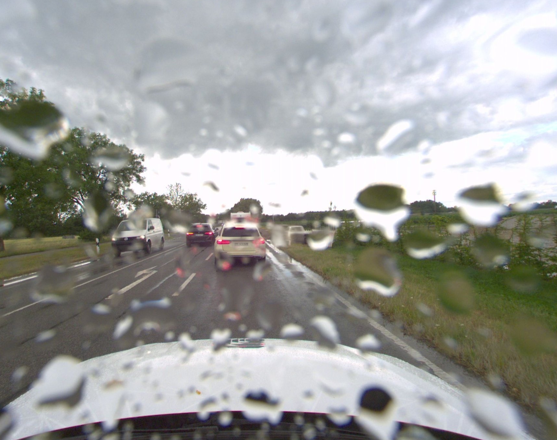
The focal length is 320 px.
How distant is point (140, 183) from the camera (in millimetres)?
35969

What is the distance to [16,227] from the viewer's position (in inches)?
2750

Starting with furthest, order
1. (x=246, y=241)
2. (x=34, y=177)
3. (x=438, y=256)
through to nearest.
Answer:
1. (x=34, y=177)
2. (x=438, y=256)
3. (x=246, y=241)

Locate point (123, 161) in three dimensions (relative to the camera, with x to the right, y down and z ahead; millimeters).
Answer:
(-19064, -7075, 36263)

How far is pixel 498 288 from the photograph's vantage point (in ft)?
28.3

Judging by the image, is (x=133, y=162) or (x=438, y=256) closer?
(x=438, y=256)

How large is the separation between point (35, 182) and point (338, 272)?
2107 centimetres

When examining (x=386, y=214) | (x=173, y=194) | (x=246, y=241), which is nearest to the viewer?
(x=246, y=241)

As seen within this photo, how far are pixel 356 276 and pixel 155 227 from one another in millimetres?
12838

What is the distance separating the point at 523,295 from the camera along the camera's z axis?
308 inches

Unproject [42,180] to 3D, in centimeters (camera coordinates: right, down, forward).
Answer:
(-1559, -258, 1881)

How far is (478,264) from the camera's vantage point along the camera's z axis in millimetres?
10846

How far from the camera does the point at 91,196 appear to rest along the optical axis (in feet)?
107

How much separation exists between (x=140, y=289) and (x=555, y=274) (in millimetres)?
9766

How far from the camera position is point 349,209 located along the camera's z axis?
72.5ft

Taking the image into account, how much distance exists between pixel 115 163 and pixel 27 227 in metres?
57.2

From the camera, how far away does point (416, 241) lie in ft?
45.7

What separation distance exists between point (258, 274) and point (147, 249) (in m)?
9.79

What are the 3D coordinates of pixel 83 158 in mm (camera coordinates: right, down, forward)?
(-19671, -6098, 29162)

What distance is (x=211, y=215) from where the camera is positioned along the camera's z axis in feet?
62.6

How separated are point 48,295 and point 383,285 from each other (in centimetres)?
741

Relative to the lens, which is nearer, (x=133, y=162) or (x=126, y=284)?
(x=126, y=284)

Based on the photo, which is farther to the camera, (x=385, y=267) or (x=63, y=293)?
(x=385, y=267)
